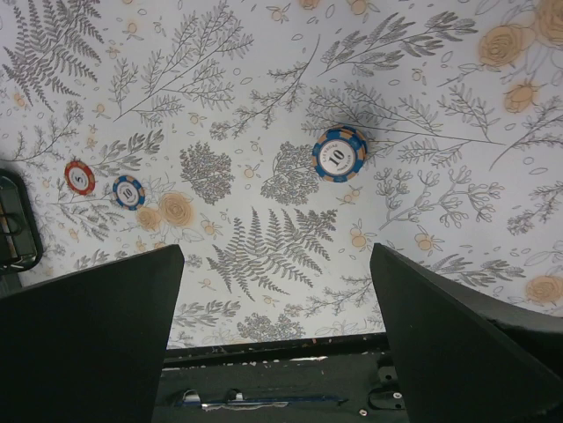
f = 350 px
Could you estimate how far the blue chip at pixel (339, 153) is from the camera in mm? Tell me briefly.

It's about 266 mm away.

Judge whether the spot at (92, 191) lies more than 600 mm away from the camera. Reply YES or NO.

NO.

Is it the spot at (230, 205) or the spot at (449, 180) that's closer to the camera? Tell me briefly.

The spot at (449, 180), by the look of it.

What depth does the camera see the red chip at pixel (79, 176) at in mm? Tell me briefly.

I'd say 388 mm.

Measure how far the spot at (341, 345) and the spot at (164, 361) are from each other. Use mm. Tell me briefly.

Around 249 mm, point to point.

